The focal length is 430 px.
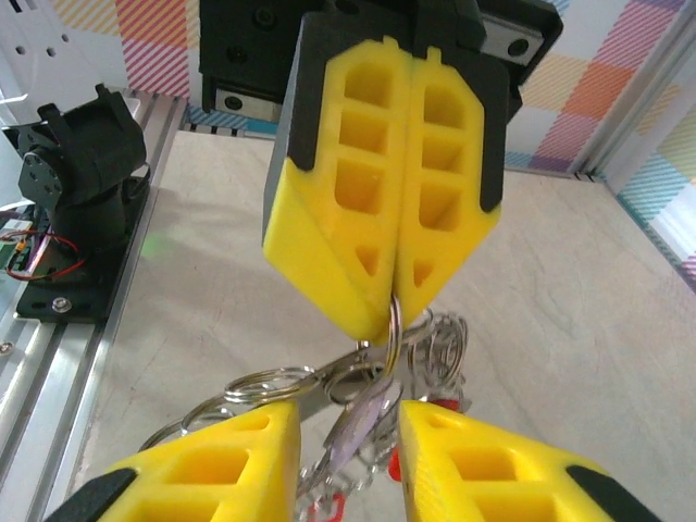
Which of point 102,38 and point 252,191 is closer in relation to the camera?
point 252,191

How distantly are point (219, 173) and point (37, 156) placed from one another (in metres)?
0.245

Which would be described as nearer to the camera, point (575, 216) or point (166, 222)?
point (166, 222)

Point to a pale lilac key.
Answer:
(368, 419)

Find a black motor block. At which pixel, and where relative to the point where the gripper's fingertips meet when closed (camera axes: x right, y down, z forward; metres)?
(82, 163), offset (-0.196, -0.109, 0.223)

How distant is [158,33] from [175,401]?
0.498 m

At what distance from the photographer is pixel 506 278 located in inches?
20.34

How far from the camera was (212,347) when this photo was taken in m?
0.373

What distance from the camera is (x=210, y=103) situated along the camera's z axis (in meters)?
0.139

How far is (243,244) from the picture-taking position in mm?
464

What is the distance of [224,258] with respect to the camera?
0.445 m

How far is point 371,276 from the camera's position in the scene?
0.281ft

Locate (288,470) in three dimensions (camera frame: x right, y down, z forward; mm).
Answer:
(-10, 38, 78)

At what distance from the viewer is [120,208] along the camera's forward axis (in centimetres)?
39.3

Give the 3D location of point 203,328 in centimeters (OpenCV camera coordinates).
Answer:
(-12.5, 6.0, 38.3)

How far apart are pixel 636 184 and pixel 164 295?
0.760 metres

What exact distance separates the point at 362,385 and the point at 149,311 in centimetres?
33.4

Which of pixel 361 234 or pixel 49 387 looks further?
pixel 49 387

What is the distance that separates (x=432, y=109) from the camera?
101 mm
